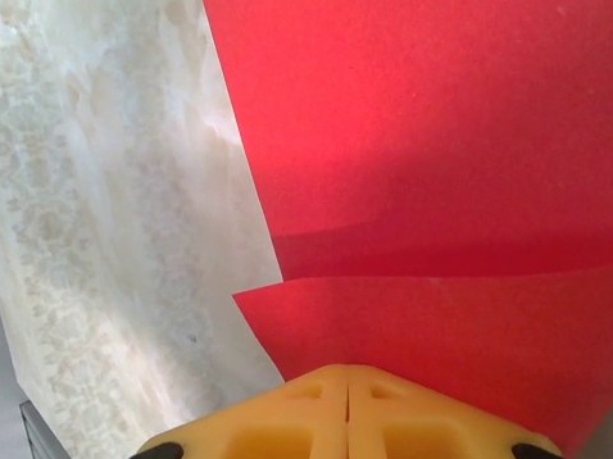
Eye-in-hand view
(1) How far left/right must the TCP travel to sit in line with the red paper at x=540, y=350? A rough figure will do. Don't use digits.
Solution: right by three centimetres
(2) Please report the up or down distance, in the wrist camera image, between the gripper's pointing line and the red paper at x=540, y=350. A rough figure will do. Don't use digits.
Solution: up by two centimetres
